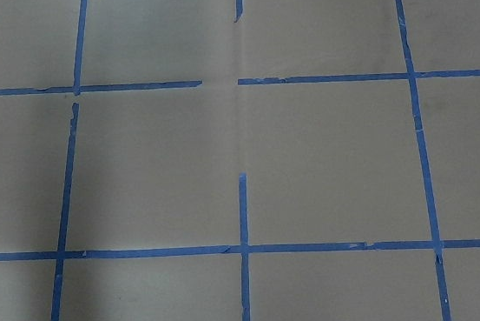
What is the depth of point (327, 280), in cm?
76.5
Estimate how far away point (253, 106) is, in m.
0.866
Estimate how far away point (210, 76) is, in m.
0.893
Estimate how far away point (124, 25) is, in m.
0.939
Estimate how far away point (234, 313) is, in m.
0.753
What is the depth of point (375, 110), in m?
0.860
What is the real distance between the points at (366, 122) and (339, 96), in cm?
5.2
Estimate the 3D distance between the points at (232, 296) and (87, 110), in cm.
33.1
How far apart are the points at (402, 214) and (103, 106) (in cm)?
44.1
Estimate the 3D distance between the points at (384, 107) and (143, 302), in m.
0.420
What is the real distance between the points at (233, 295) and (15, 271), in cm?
28.8
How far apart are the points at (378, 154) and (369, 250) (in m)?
0.131
